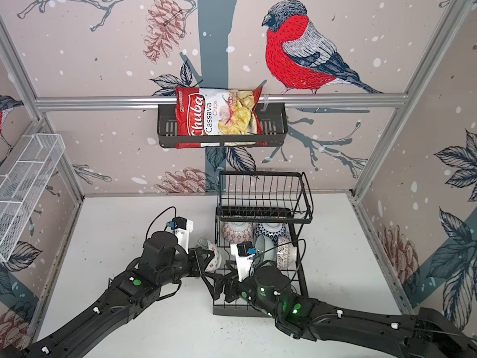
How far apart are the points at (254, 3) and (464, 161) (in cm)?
67.9
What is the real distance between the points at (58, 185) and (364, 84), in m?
1.14
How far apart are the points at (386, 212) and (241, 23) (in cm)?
83.5
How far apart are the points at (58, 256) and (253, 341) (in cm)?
76.9
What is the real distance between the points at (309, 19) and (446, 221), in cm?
67.5
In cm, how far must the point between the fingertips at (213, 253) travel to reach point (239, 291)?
12.9
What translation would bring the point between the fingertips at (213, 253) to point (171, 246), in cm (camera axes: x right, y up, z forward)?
-9.1, 3.6, -18.1
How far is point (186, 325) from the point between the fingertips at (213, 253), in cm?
26.8
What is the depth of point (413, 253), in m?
0.95
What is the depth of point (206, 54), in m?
0.87
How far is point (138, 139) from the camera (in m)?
1.08
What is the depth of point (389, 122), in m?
1.01
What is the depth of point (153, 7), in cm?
78.0
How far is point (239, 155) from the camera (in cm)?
114.5
